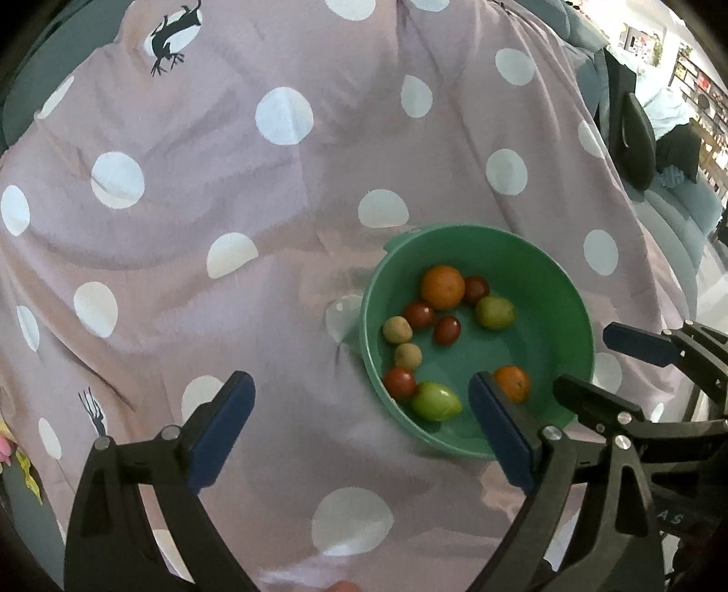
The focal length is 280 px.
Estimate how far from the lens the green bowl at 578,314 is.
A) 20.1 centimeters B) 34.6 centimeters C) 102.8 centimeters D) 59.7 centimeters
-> A) 20.1 centimeters
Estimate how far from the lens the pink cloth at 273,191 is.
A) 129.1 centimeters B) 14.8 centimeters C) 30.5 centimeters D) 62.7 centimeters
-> C) 30.5 centimeters
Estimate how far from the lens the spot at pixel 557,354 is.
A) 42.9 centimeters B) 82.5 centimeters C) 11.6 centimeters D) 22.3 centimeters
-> D) 22.3 centimeters
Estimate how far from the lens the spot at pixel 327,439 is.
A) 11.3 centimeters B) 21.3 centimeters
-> B) 21.3 centimeters
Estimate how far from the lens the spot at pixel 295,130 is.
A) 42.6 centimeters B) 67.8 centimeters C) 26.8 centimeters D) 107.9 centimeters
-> C) 26.8 centimeters
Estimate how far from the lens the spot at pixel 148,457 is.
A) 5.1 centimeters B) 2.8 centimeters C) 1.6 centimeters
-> A) 5.1 centimeters
